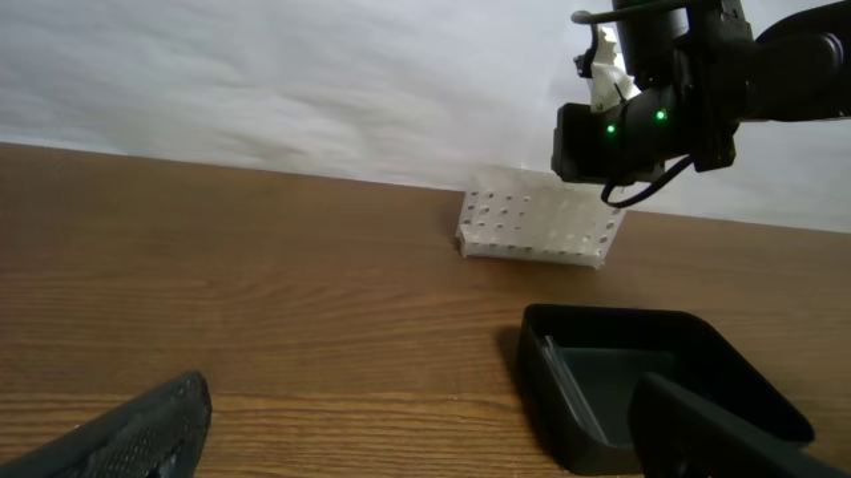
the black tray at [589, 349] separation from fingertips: 0.336 meters
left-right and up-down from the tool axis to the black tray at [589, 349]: right 0.149 meters, then down 0.187 meters
